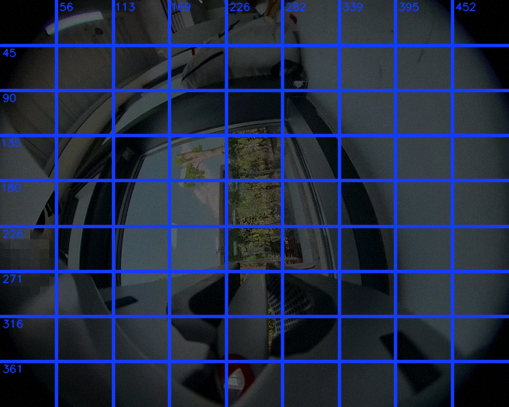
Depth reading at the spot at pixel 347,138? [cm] The depth is 16.2 cm.
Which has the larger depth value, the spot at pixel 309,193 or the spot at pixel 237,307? The spot at pixel 309,193, by depth.
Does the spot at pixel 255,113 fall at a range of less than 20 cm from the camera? Nope.
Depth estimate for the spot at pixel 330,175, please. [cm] Somewhere near 16.8 cm.
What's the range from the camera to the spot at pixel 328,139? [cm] Looks like 18.5 cm.
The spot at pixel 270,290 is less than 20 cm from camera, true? Yep.
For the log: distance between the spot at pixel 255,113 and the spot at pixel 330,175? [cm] About 28.4 cm apart.
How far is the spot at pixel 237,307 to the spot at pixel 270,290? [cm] Approximately 3.4 cm.
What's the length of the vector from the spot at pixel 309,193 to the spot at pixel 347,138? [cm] About 12.9 cm.
